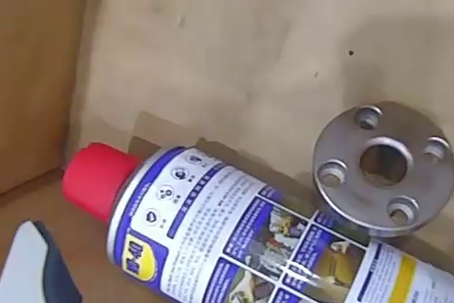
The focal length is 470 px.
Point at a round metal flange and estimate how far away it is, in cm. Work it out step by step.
Pixel: (383, 166)
Edge pixels: (326, 125), (441, 208)
Span in pixels = √((441 - 326)² + (208 - 125)²) = 142 px
True span ≈ 5.5 cm
Depth = focal length · true span / span in pixels = 470 · 5.5 / 142 = 18.2 cm
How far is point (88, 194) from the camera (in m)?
0.204
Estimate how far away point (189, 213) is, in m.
0.181
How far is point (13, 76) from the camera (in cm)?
20.0
